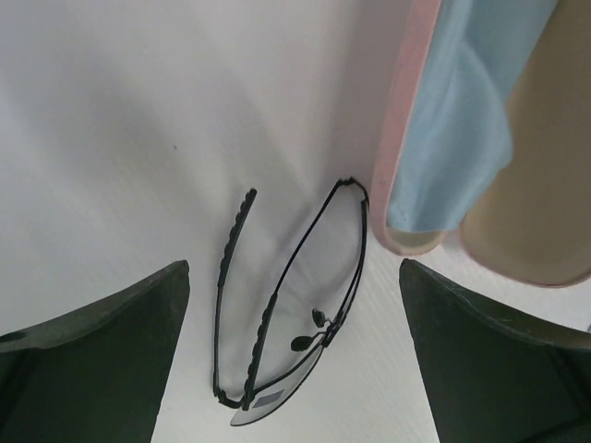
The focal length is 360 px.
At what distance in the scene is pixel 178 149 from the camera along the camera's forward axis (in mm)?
180

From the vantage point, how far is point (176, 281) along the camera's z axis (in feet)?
0.438

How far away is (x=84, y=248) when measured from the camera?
0.628 feet

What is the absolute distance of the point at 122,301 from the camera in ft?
0.326

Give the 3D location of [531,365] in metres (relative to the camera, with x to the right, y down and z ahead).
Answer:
(0.043, 0.026, 0.066)

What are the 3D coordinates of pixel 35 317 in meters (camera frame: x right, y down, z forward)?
(-0.147, 0.052, 0.200)

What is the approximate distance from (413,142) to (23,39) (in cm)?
18.8

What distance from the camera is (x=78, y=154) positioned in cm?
18.2

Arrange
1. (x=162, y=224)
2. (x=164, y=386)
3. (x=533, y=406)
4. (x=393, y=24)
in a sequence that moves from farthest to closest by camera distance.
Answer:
1. (x=162, y=224)
2. (x=393, y=24)
3. (x=164, y=386)
4. (x=533, y=406)

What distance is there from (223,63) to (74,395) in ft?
0.492

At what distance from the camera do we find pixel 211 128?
178 millimetres

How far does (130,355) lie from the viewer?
0.097 metres

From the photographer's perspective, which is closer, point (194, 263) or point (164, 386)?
point (164, 386)

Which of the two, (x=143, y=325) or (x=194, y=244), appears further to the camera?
(x=194, y=244)

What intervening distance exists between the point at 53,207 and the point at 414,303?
0.184m

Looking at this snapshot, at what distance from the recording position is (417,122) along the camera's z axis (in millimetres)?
140

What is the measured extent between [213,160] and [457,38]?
0.392 ft
